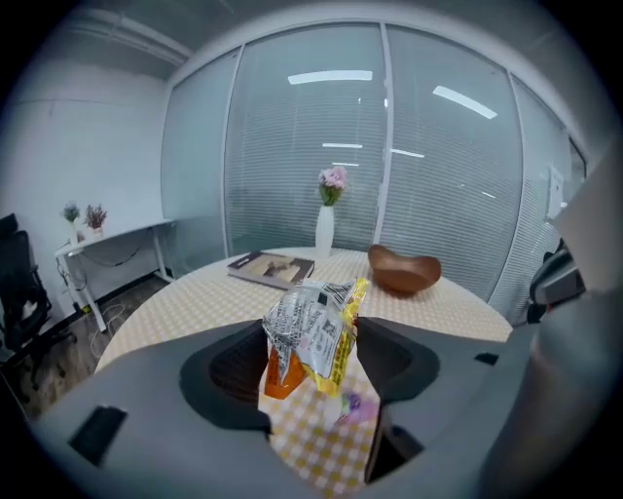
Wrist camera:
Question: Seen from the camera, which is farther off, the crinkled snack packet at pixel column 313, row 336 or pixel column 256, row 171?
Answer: pixel column 256, row 171

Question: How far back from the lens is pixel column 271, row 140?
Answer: 77.8 centimetres

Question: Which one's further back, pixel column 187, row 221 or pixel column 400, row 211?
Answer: pixel column 187, row 221

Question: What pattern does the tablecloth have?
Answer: Checkered

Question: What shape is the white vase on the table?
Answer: Tall and slender

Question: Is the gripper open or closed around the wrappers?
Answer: Closed

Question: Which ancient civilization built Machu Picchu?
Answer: The Inca

